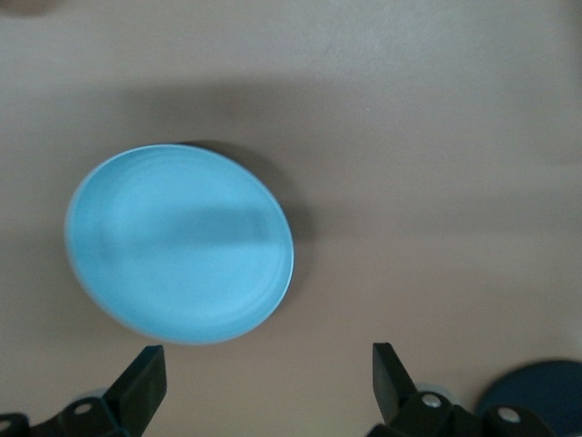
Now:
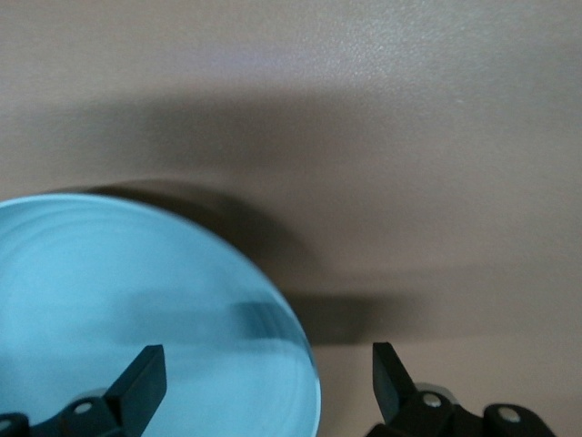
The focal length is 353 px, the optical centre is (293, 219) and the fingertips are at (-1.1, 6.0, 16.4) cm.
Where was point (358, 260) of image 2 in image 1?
[317, 188]
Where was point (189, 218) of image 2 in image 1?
[230, 159]
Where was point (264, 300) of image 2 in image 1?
[266, 208]
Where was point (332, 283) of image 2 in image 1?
[303, 201]
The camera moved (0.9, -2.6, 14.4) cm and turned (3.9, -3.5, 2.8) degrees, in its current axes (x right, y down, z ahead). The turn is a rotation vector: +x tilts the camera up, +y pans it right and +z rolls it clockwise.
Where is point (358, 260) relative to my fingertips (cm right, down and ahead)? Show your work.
Same point in image 1: (317, 188)
Lens distortion: small
Corrected for the turn = (317, 188) rotated by (-3.9, 3.5, -2.8) degrees = (338, 210)
Parallax in y = 210 - 260 = -50 px
Pixels from centre = 210 - 219 = -9 px
Depth = (focal length * move down - pixels from centre * move ahead) / parallax = (353 * (-2.6) - (-9) * 14.4) / (-50) = (-917.8 - (-129.6)) / (-50) = -788.2 / (-50) = 15.8 cm
Right of the camera = (x - centre x) * depth / focal length = (358 - 293) * 15.8 / 353 = 2.9 cm
Down from the camera = (y - centre y) * depth / focal length = (260 - 219) * 15.8 / 353 = 1.8 cm
From the fingertips = (right, down, depth) - fingertips = (2.9, 1.8, 15.8) - (-1.1, 6.0, 16.4) = (4.0, -4.2, -0.6) cm
Would closing now pinch that exact spot? no
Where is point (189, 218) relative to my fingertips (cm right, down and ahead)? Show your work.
Same point in image 1: (230, 159)
Lens distortion: small
Corrected for the turn = (230, 159) rotated by (-3.9, 3.5, -2.8) degrees = (250, 186)
Parallax in x = 250 - 189 = 61 px
Pixels from centre = 250 - 293 = -43 px
Depth = (focal length * move right - pixels from centre * move ahead) / parallax = (353 * 0.9 - (-43) * 14.4) / 61 = (317.7 - (-619.2)) / 61 = 936.9 / 61 = 15.4 cm
Right of the camera = (x - centre x) * depth / focal length = (189 - 293) * 15.4 / 353 = -4.5 cm
Down from the camera = (y - centre y) * depth / focal length = (218 - 219) * 15.4 / 353 = 0.0 cm
From the fingertips = (right, down, depth) - fingertips = (-4.5, 0.0, 15.4) - (-1.1, 6.0, 16.4) = (-3.4, -6.0, -1.0) cm
Would closing now pinch that exact spot? no
